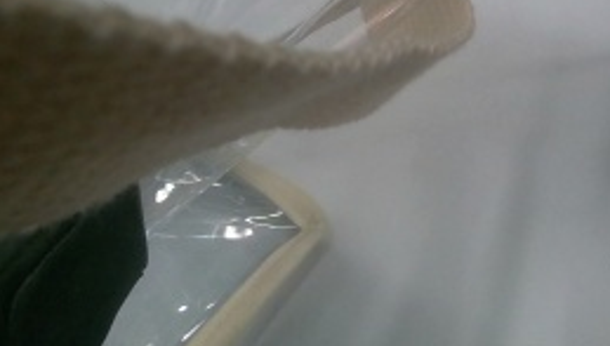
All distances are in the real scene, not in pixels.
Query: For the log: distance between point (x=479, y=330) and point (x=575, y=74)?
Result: Around 20.8 centimeters.
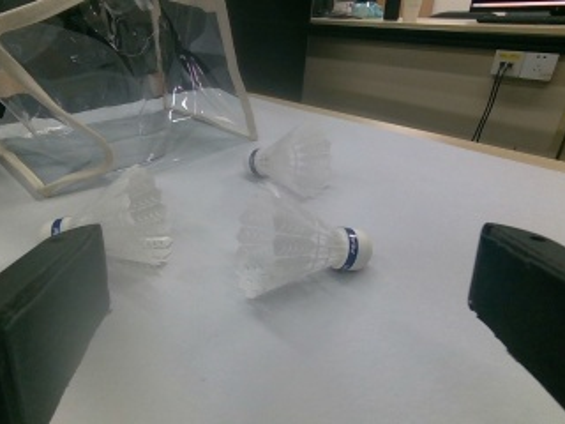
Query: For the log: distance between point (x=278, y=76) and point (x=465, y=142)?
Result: Around 91.1 centimeters.
